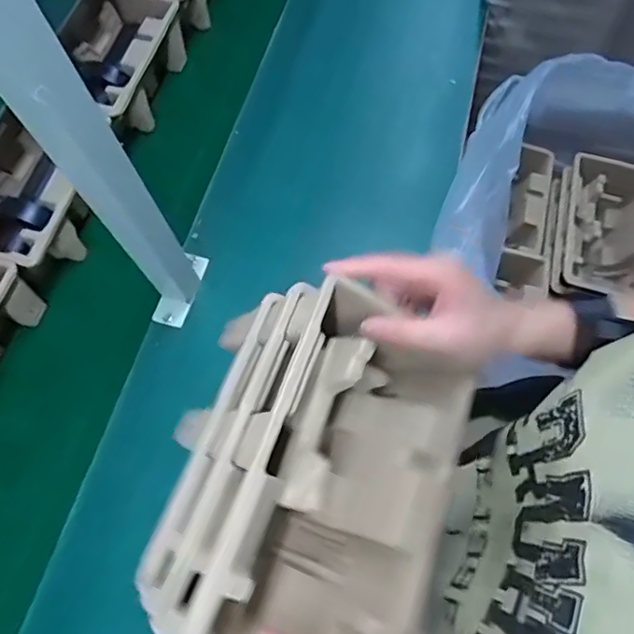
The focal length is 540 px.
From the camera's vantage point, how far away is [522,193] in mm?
831

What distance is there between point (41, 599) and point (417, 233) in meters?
1.020

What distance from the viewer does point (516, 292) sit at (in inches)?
31.17

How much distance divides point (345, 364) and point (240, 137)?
3.002 feet

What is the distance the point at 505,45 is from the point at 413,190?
15.42 inches

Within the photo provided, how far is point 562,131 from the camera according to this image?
82.8cm

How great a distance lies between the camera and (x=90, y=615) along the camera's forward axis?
621 mm

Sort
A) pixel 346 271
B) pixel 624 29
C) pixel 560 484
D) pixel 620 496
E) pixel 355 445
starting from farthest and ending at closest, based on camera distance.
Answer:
1. pixel 624 29
2. pixel 355 445
3. pixel 346 271
4. pixel 560 484
5. pixel 620 496

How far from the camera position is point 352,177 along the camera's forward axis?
1241 mm

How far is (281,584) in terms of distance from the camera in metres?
0.390

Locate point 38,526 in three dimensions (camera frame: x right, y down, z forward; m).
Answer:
(-0.385, 0.287, 0.822)

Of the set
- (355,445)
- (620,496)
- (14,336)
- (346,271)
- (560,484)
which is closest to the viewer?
(620,496)

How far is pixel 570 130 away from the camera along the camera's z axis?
822 mm

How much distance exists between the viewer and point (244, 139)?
1151 millimetres

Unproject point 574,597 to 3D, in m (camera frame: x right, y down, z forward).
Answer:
(0.115, 0.123, 0.245)

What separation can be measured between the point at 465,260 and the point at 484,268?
0.035m

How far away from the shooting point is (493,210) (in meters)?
0.666

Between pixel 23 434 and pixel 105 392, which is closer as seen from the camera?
pixel 23 434

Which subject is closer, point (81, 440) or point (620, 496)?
point (620, 496)

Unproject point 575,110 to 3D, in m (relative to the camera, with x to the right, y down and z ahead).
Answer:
(0.402, -0.321, 0.780)

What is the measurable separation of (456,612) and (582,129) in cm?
75.5

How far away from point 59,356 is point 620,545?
76.1 centimetres

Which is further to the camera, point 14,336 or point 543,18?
point 543,18
